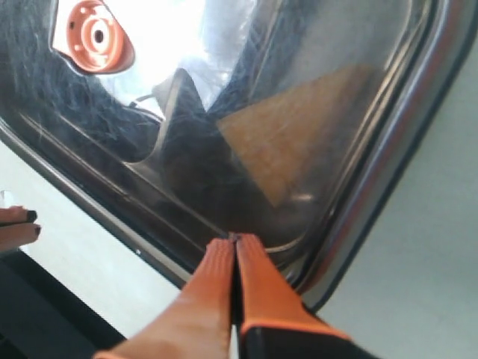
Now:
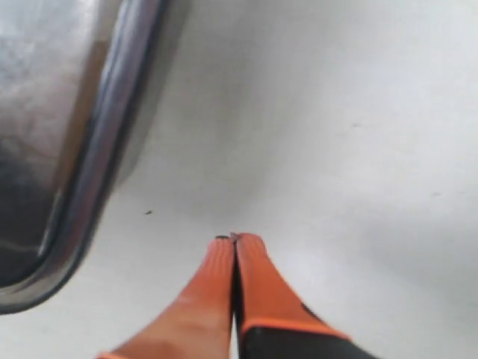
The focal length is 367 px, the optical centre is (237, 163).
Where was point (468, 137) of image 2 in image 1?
out of view
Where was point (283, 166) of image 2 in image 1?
out of view
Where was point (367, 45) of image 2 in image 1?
out of view
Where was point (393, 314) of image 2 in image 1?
out of view
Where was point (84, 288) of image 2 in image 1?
hidden
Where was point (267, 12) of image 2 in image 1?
out of view
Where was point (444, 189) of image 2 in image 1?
out of view
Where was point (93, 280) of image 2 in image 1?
hidden
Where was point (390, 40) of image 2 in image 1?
out of view
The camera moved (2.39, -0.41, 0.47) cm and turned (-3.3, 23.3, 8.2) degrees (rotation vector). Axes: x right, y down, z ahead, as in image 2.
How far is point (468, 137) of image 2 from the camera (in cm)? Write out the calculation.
In image 1: out of view, so can't triangulate
Depth by eye ≈ 16.0 cm
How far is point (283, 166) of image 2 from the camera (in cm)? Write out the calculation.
In image 1: out of view, so can't triangulate
Depth by eye ≈ 17.6 cm
